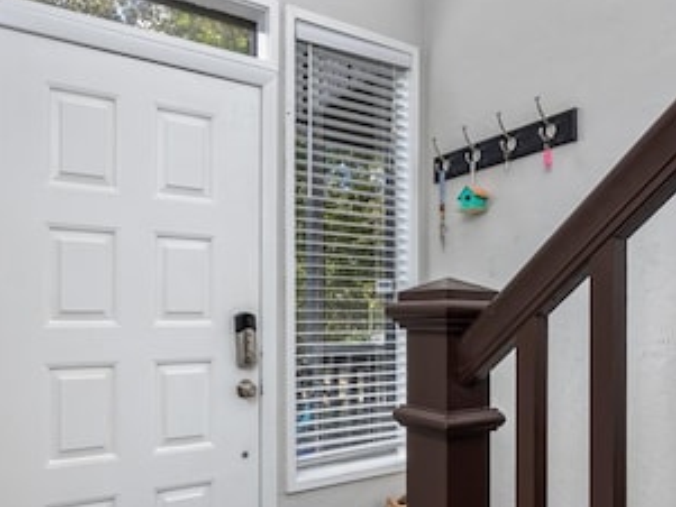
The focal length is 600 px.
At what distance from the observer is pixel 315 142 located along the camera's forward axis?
99.3 inches

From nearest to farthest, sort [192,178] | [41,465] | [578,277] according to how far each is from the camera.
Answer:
[578,277] < [41,465] < [192,178]

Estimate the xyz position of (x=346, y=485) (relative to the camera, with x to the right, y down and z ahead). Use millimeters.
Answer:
(34, 964, 2451)

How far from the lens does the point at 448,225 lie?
8.61ft

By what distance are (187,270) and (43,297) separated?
47cm

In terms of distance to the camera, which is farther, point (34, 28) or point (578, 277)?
point (34, 28)

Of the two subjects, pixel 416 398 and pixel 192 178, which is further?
pixel 192 178

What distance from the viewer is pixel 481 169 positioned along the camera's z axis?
2480mm

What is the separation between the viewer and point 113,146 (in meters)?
1.99

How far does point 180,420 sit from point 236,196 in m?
0.83

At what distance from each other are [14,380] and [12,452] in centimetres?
22

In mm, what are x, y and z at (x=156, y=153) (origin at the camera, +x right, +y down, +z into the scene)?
(-625, -337, 2068)

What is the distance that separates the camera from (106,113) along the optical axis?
198 cm

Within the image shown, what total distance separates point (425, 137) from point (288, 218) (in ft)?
2.68

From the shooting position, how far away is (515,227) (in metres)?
2.32

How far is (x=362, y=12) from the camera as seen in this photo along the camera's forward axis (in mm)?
2652

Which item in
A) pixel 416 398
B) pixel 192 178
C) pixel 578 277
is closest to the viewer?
pixel 578 277

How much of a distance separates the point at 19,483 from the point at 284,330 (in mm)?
1023

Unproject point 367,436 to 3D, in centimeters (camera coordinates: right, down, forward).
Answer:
(12, 80, 259)

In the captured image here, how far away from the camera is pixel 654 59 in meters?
1.93

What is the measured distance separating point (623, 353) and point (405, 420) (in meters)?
0.33

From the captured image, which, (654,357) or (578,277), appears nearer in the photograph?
(578,277)

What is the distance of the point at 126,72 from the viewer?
202 cm
